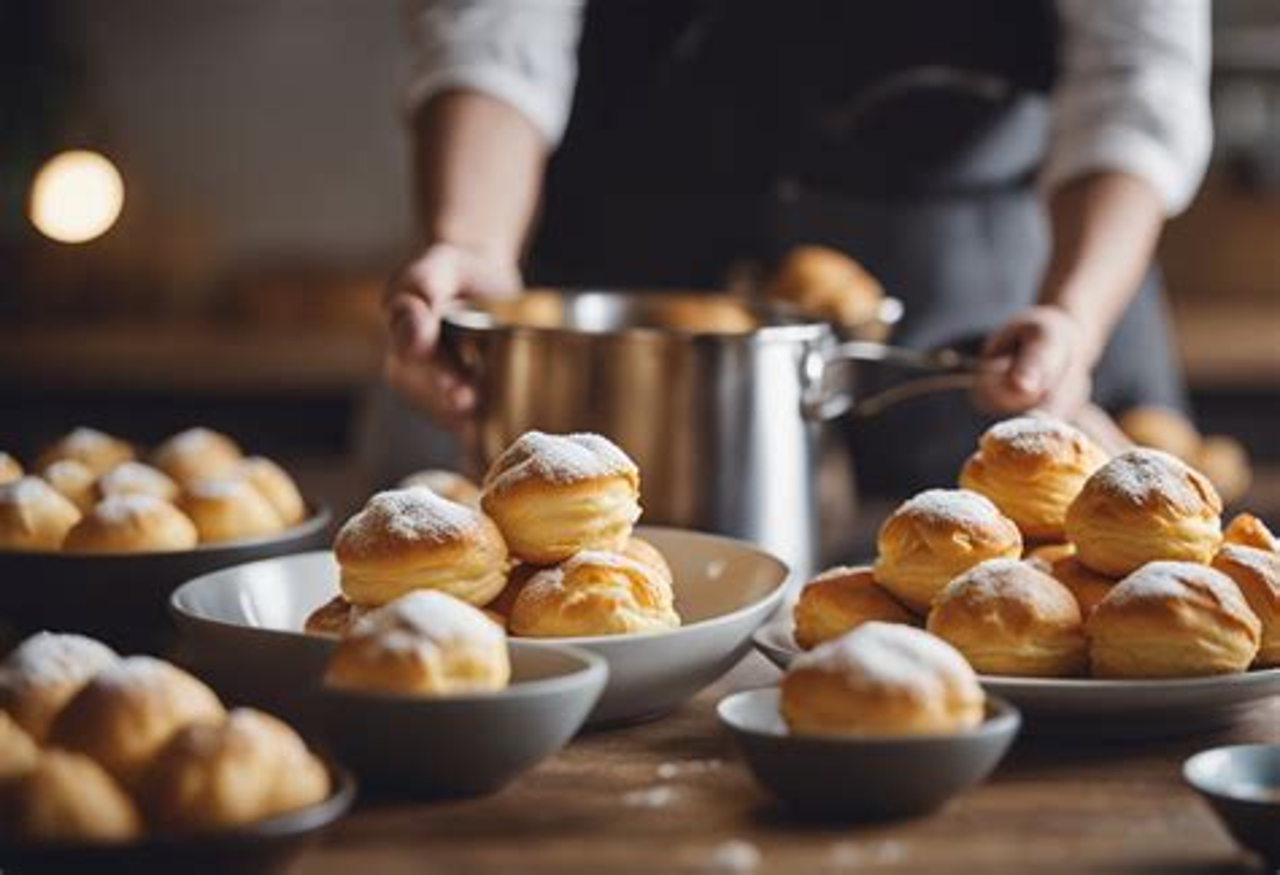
the pastry on plate at x=881, y=684 tip-to-tip length (cm) = 7.2
the shallow ceramic dish at x=638, y=663 span (cm) = 25.0
the gray ceramic bowl at x=862, y=762 depth value (cm) = 105.1
